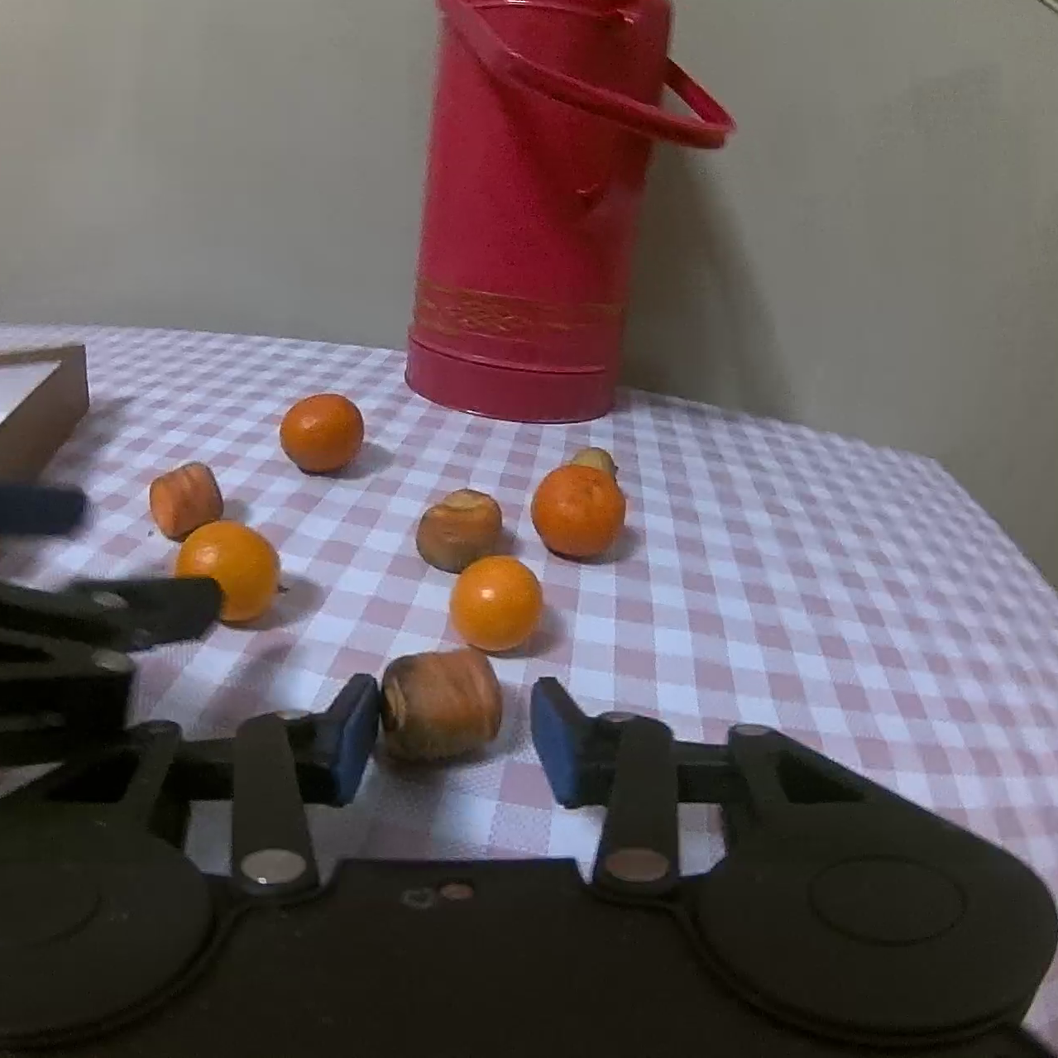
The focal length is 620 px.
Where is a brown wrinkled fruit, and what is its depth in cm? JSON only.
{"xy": [442, 705], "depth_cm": 13.2}
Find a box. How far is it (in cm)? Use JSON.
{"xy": [19, 406], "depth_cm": 24.0}
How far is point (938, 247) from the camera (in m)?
0.364
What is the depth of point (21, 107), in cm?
45.2
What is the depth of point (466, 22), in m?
0.250
